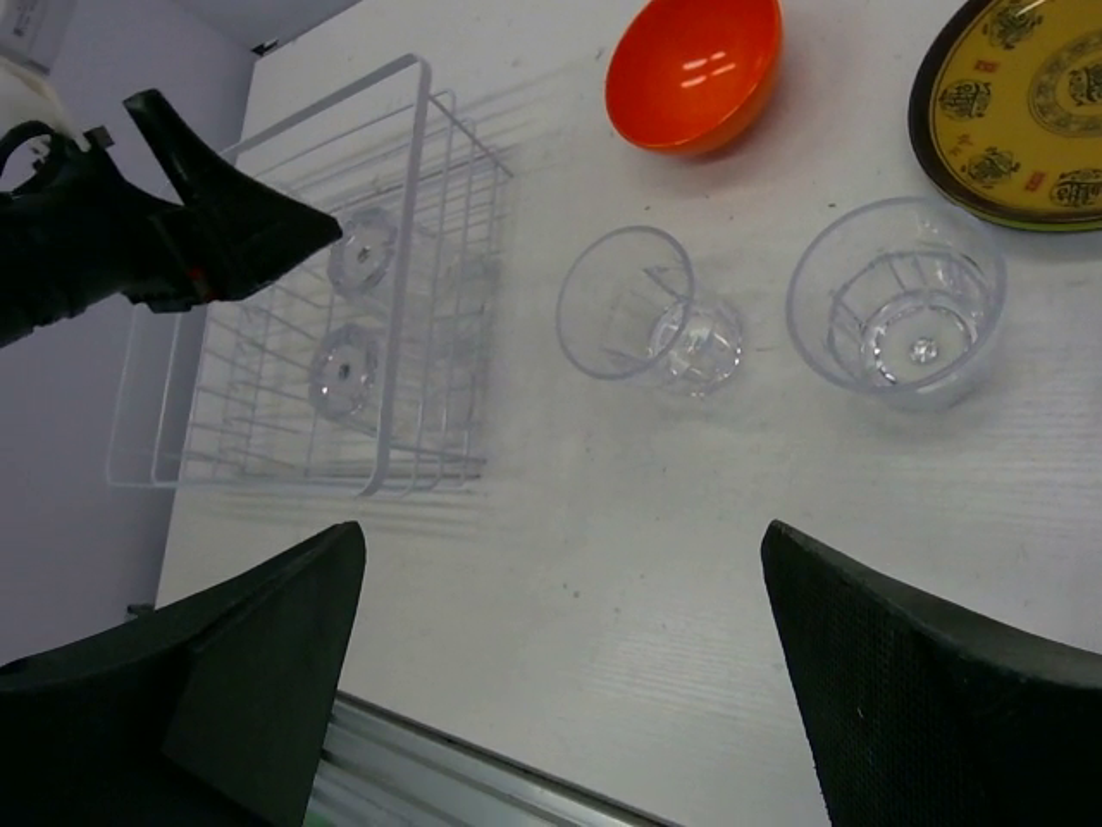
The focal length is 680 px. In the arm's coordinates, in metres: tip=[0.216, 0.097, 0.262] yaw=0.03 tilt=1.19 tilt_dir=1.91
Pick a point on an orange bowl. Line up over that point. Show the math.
Orange bowl: at (693, 73)
Spot straight below the gripper: (857, 541)
Offset right in the picture ≈ -0.068 m
Offset up in the picture ≈ 0.293 m
Picture right, in the arm's axes = (cos(yaw), sin(yaw)) = (cos(0.03), sin(0.03)) = (1.000, 0.030)
Picture up, in the arm's axes = (-sin(yaw), cos(yaw)) = (-0.030, 1.000)
Move = offset right · picture right + offset up · picture up = -0.068 · (1.000, 0.030) + 0.293 · (-0.030, 1.000) = (-0.077, 0.291) m
Target = tip + move = (0.216, 0.097) + (-0.077, 0.291) = (0.139, 0.388) m
Distance to move = √((-0.077)² + 0.291²) = 0.301 m
Lined up to begin with (within 0.02 m)? 0.301 ≥ 0.02, so no
